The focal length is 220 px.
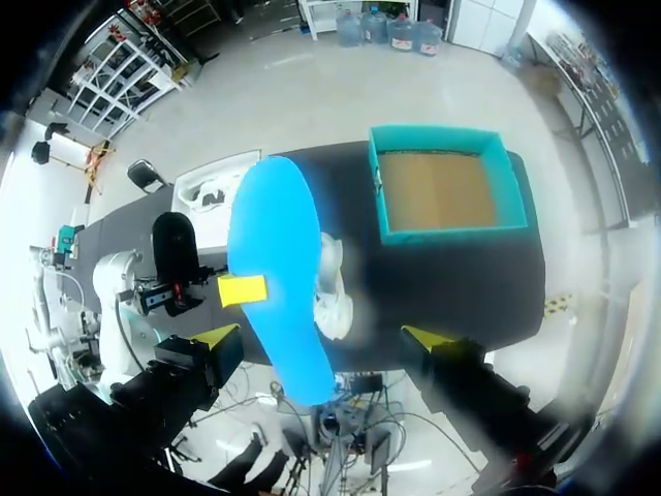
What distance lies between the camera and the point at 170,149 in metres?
1.91

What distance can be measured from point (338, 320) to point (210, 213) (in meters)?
0.58

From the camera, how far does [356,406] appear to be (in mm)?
1110

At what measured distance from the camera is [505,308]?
49.8 centimetres

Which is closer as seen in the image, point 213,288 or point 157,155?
point 213,288

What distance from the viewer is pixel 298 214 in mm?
173

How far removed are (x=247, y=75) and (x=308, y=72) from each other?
0.79m

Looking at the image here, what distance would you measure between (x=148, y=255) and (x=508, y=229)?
4.423 feet

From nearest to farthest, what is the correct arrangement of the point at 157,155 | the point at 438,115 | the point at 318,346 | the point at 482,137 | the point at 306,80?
the point at 318,346
the point at 482,137
the point at 438,115
the point at 306,80
the point at 157,155

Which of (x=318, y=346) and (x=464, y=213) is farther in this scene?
(x=464, y=213)

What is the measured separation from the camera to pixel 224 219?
0.70m

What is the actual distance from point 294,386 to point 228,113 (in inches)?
96.07

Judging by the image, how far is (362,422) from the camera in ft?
3.23

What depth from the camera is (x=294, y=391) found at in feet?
0.63

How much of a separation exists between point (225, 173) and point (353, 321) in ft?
1.98

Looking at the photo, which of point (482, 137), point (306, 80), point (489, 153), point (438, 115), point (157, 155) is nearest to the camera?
point (482, 137)

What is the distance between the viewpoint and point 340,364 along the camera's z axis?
0.58 m

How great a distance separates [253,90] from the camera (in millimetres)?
1774

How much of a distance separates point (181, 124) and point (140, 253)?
84.06 inches

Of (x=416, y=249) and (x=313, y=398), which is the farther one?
(x=416, y=249)

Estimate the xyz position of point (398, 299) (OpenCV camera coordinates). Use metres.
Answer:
(0.207, 0.135, 0.573)

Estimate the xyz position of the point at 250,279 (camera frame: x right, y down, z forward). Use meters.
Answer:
(-0.061, 0.024, 0.174)

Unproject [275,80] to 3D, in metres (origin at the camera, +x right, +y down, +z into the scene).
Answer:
(-0.508, -1.795, 1.741)
